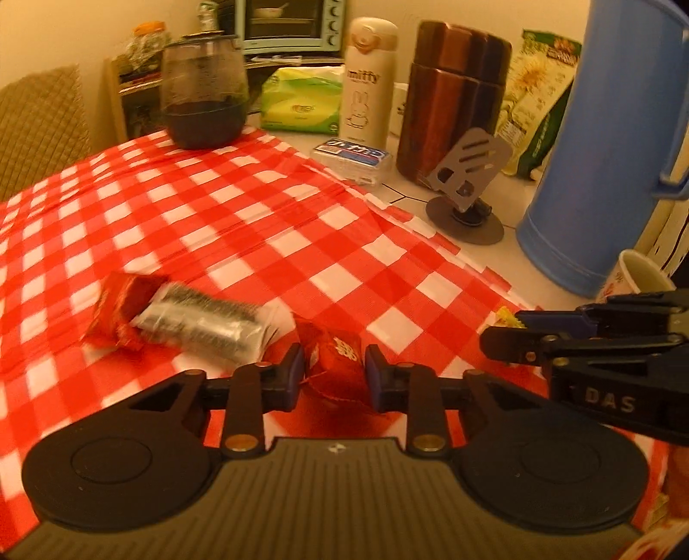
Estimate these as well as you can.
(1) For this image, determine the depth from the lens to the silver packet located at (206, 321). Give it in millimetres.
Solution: The silver packet located at (206, 321) sits about 170 mm away.
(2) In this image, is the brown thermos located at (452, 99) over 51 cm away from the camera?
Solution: No.
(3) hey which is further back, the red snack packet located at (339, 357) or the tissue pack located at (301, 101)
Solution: Farther: the tissue pack
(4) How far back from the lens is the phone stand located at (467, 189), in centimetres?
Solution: I'd estimate 26.5 cm.
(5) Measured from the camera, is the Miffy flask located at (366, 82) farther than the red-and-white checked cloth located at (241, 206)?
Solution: Yes.
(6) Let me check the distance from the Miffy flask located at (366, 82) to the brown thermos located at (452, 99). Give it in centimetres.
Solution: 11.3 cm or so.
